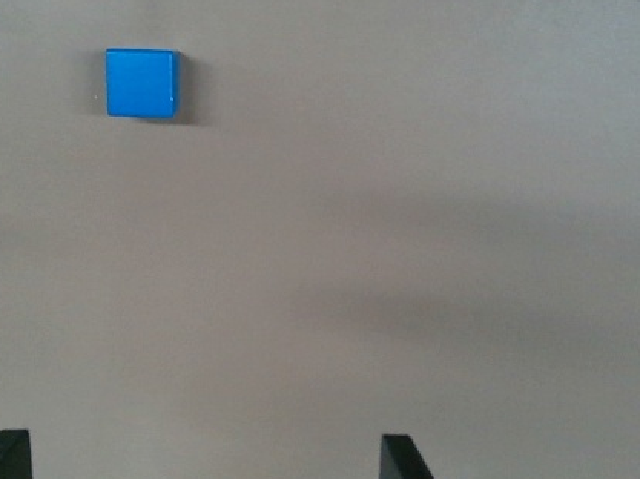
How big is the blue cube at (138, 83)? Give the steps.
True span ~ 5.4 cm
Edges: (107, 82), (179, 85)
Span in pixels = sqrt((179 - 107)**2 + (85 - 82)**2) = 72 px
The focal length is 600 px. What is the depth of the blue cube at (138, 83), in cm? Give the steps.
Distance from the camera = focal length * true span / span in pixels = 600 * 5.4 / 72 = 45.0 cm
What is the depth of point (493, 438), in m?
0.591
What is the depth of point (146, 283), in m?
0.543
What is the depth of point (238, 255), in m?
0.534
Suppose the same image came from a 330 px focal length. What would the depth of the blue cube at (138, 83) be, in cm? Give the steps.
Distance from the camera = focal length * true span / span in pixels = 330 * 5.4 / 72 = 24.8 cm
